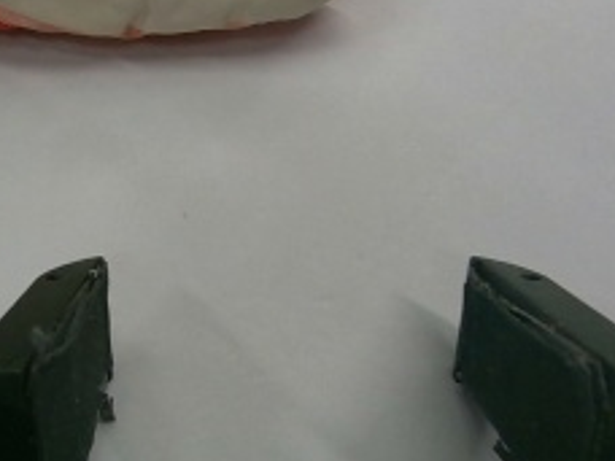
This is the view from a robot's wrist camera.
Q1. Let me know the depth of pixel (x=478, y=33). No need to be exact. Write numbers in words.
A1. Sixteen centimetres.

Q2. Which has the larger depth value, pixel (x=373, y=292) or pixel (x=457, y=157)?
A2. Pixel (x=457, y=157).

Q3. Pixel (x=6, y=52) from pixel (x=422, y=173), distance? No need to be exact. Write numbers in words.
A3. Eleven centimetres.

Q4. If I'm looking through this camera, how far away is pixel (x=6, y=52)? No need to be exact. Write numbers in words.
A4. Fifteen centimetres.

